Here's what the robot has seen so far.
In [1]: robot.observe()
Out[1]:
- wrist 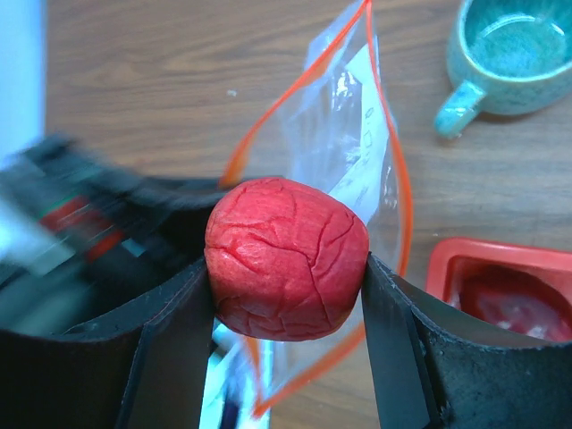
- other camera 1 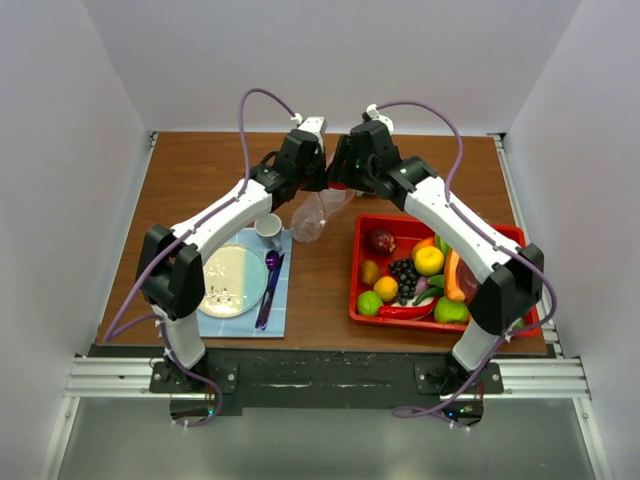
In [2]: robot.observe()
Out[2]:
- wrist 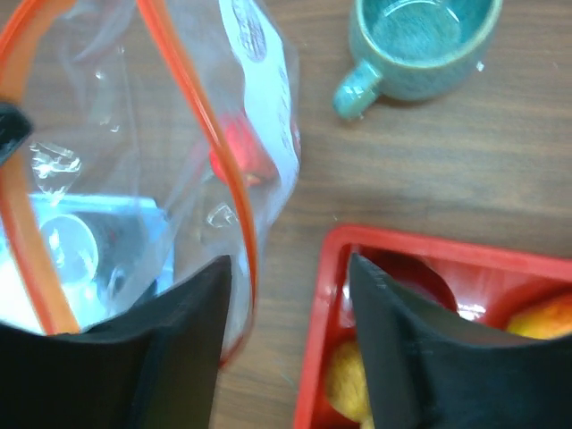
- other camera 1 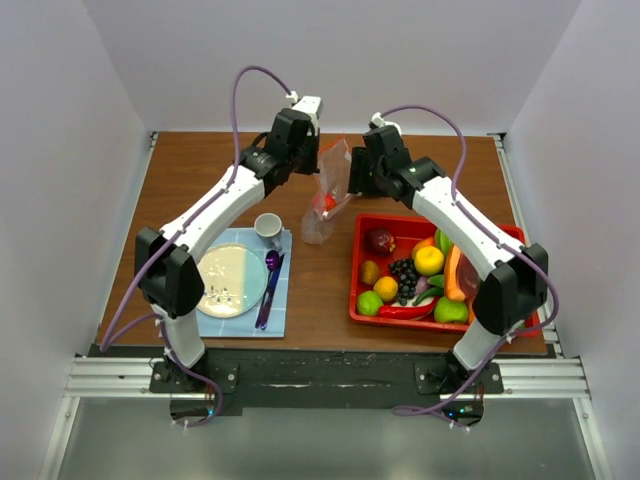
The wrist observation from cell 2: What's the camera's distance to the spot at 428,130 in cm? Approximately 31.5 centimetres.
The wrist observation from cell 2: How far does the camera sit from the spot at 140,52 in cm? Approximately 36.9 centimetres.
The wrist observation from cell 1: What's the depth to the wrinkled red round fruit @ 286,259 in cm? Approximately 12.1 centimetres.
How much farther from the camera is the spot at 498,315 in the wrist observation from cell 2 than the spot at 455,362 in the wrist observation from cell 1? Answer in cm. 25.0 centimetres.
